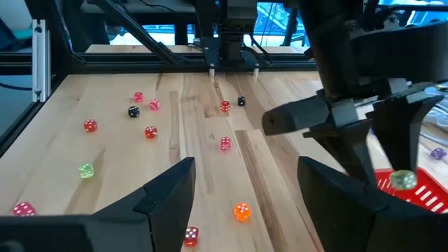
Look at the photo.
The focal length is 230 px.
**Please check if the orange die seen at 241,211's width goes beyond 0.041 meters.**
nope

